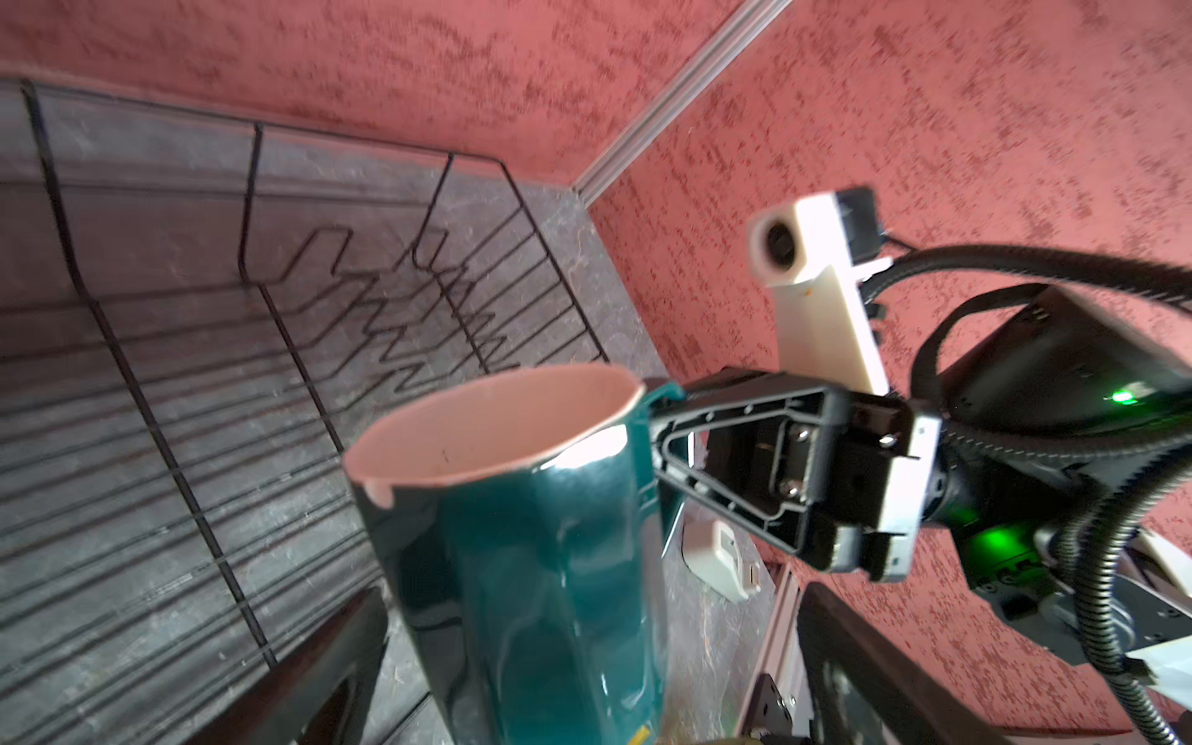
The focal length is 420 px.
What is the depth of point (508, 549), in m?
0.09
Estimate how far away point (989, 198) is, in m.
0.50
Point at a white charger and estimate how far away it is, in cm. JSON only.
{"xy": [709, 541], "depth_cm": 52.8}
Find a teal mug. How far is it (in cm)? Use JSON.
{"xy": [531, 676], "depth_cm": 9.8}
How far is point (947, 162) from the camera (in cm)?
51.6
